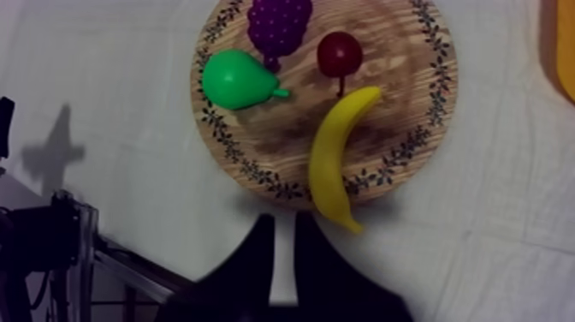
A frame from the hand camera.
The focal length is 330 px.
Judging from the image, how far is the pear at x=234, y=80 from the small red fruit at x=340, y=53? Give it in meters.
approx. 0.107 m
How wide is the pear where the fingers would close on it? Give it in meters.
approx. 0.070 m
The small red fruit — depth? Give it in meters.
approx. 0.312 m
